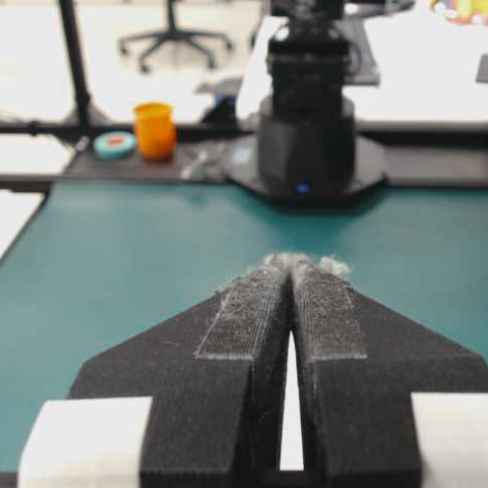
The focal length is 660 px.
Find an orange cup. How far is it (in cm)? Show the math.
Pixel: (156, 132)
Opposite edges: (135, 133), (175, 128)
Apparent size = sqrt((175 - 135)^2 + (133 - 128)^2) = 40 px
Physical size: about 5.1 cm
Distance = focal length * physical size / apparent size = 660 * 5.1 / 40 = 84.1 cm
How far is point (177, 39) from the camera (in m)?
3.136
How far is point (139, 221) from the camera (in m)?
0.734
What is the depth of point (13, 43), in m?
2.782
